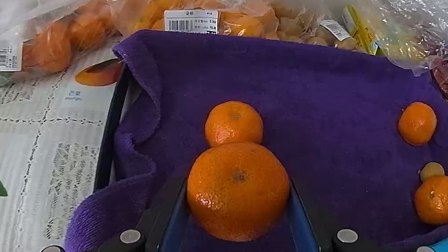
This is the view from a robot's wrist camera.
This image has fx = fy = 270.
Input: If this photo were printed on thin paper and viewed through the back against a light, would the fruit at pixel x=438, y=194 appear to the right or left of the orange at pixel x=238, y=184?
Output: Left
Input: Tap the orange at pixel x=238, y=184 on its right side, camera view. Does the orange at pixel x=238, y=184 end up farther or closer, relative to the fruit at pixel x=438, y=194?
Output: Farther
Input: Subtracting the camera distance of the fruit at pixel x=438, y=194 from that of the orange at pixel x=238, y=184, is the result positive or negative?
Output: Negative
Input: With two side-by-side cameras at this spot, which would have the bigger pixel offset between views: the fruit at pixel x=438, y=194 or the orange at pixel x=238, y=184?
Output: The orange
